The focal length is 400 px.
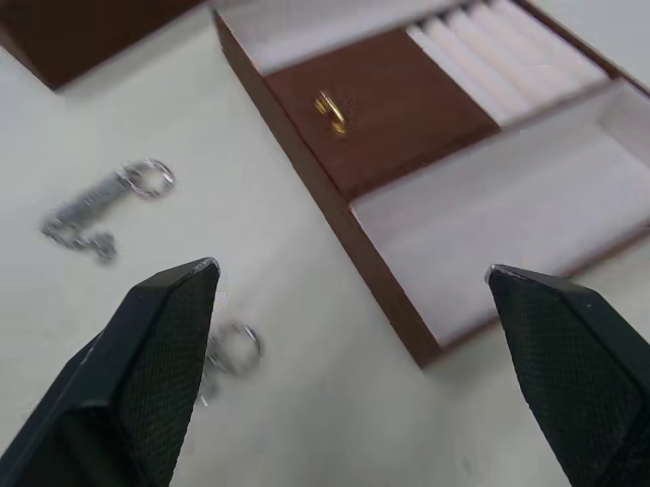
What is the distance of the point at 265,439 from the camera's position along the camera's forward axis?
139mm

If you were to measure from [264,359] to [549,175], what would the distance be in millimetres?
162

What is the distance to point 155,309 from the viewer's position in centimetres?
6.8

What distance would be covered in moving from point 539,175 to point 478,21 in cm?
8.9

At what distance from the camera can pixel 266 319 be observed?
16.2 cm

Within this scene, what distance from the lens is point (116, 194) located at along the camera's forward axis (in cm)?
19.1

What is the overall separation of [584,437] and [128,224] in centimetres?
18.3

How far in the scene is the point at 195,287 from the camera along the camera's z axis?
0.278 ft

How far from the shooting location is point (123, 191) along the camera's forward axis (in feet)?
0.631

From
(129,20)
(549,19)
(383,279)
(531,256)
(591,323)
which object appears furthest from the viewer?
(129,20)

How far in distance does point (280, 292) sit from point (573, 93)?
0.164m

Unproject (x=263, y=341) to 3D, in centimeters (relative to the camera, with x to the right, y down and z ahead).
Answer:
(-2.4, 3.9, 15.8)

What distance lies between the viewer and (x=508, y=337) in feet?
0.311

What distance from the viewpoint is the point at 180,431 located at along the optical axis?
7.5 cm

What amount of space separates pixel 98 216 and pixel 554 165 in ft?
0.735

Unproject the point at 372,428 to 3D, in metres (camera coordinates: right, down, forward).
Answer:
(0.018, 0.066, 0.141)

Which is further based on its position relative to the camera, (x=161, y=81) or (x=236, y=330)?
(x=161, y=81)

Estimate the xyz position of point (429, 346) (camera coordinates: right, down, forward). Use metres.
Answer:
(0.035, 0.034, 0.132)

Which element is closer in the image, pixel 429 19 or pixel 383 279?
pixel 383 279

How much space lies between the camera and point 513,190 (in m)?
0.191

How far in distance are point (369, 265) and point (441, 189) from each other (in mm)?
54

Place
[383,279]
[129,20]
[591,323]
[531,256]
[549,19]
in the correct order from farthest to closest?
1. [129,20]
2. [549,19]
3. [531,256]
4. [383,279]
5. [591,323]

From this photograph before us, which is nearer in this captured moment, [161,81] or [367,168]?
[367,168]
